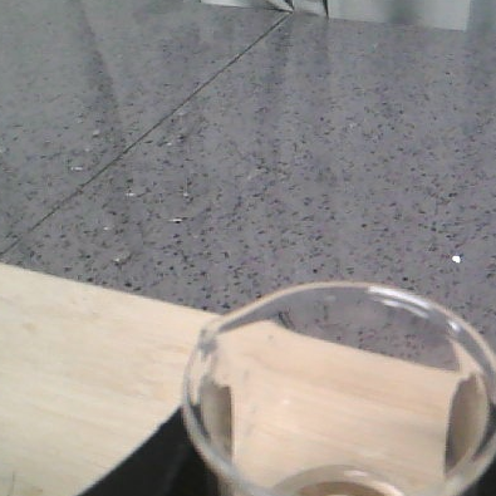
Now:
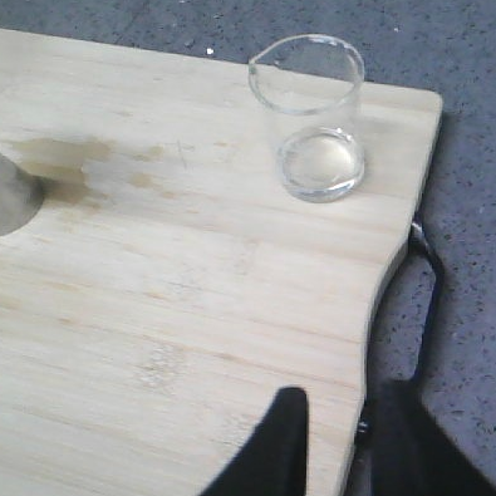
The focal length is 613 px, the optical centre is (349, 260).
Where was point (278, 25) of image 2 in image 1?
[269, 240]
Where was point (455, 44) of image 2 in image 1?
out of view
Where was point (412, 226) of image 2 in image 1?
out of view
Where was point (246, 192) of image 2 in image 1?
out of view
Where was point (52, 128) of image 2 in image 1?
out of view
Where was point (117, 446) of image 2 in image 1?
out of view
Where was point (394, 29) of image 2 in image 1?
[454, 258]
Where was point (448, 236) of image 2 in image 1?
out of view
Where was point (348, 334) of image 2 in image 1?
out of view
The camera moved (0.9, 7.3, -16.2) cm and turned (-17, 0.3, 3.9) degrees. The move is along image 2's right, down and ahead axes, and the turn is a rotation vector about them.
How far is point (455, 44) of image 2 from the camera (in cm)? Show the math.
In image 1: out of view, so can't triangulate
Estimated depth: about 38.4 cm
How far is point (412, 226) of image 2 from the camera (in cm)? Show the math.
In image 1: out of view, so can't triangulate
Estimated depth: about 28.9 cm
